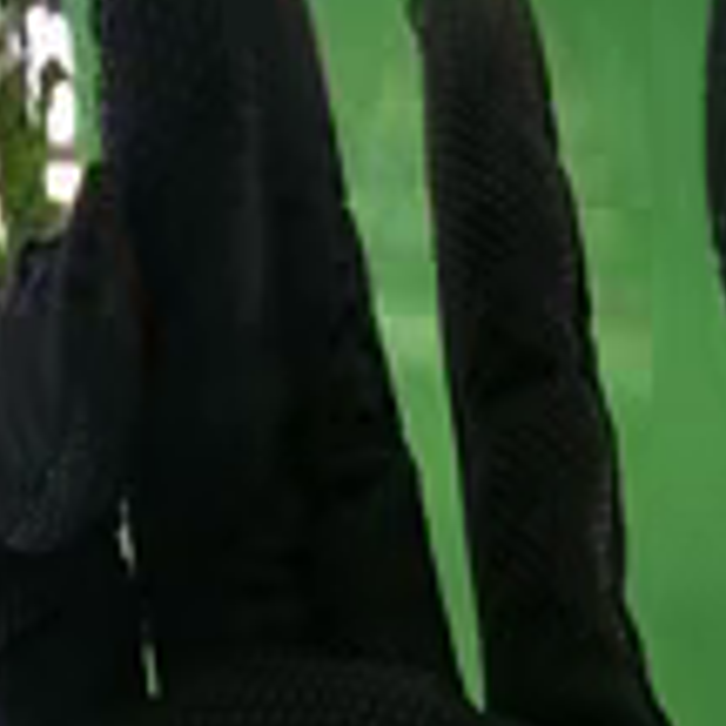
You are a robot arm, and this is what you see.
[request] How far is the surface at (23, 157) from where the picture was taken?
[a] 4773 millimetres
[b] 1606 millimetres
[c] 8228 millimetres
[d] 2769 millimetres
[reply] [d] 2769 millimetres
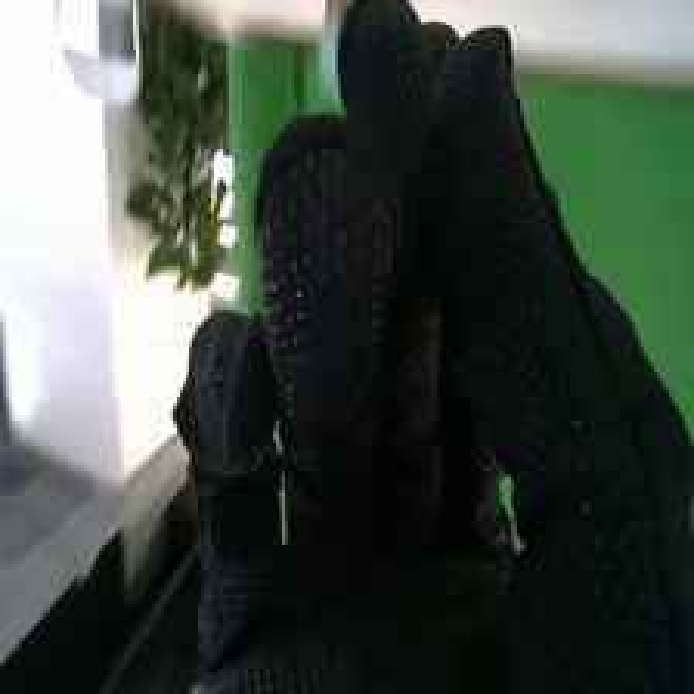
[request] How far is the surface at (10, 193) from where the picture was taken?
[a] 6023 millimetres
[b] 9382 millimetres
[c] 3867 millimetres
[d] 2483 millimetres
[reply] [d] 2483 millimetres
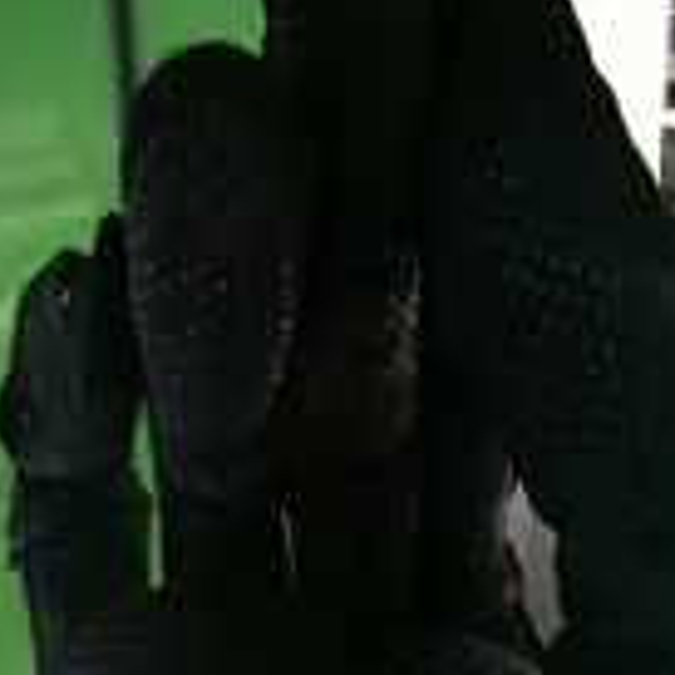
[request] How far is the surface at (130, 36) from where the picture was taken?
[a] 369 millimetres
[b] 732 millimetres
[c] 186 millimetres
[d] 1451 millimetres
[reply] [a] 369 millimetres
